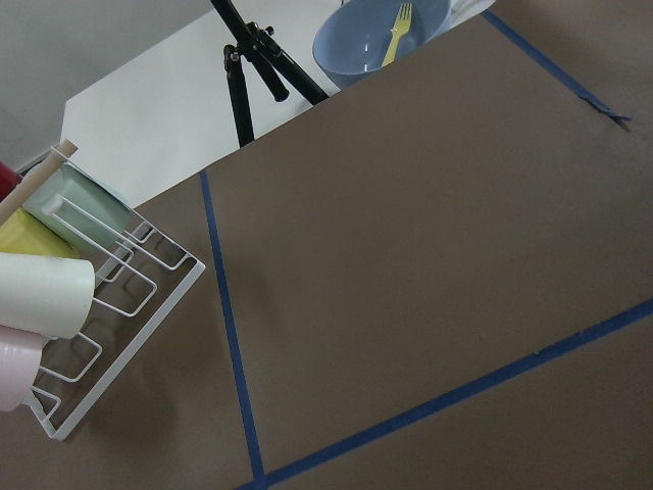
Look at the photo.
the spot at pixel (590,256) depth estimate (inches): 14.3
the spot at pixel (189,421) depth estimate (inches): 16.9
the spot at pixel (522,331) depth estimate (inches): 14.0
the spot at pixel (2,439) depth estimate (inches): 20.1
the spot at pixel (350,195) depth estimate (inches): 19.4
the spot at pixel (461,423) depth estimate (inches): 13.4
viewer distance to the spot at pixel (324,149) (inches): 21.4
